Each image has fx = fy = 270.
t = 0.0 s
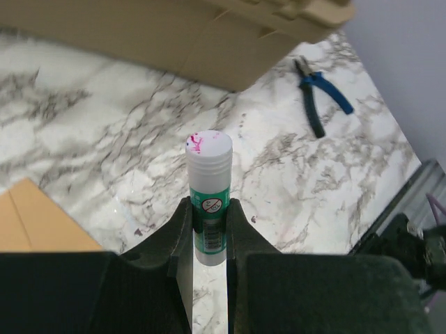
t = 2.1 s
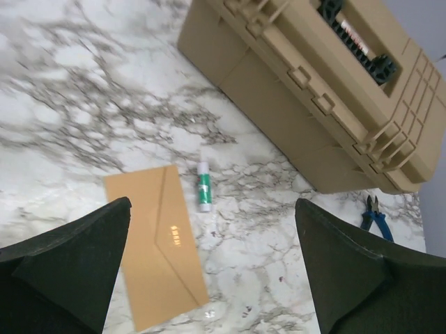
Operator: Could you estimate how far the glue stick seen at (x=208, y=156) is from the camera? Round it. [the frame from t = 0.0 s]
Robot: 0.11 meters
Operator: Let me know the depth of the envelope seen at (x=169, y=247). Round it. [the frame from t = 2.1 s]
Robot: 0.41 meters
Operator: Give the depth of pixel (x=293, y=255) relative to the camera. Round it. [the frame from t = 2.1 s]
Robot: 0.51 meters
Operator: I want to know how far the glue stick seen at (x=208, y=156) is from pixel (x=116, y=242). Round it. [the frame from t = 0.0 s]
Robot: 0.23 meters
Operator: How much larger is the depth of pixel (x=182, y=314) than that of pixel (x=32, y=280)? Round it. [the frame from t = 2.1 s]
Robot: 0.33 meters
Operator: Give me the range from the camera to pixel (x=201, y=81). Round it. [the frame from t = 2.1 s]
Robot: 0.50 meters
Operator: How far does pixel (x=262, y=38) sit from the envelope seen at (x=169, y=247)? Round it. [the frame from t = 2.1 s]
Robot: 0.32 meters
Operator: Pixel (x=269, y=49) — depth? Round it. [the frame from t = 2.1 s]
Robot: 0.35 meters
